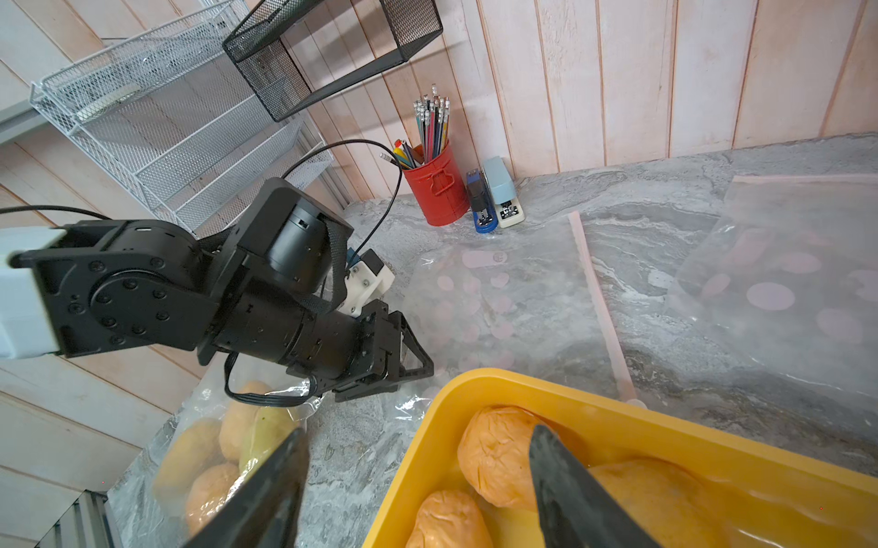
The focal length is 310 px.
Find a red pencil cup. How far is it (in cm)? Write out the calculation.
Position in the image: (434, 179)
Edges: (428, 162), (456, 220)
Size in the image = √((456 - 428)² + (220 - 162)²) = 64 px
Actual size ≈ 11.0 cm
Distance from the camera = focal length · actual size / size in the image = 310 · 11.0 / 64 = 53.3 cm
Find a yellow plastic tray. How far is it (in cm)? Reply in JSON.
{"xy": [778, 507], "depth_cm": 17.9}
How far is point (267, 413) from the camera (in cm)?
36.2
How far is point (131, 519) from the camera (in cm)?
43.3
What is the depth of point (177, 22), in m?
0.488
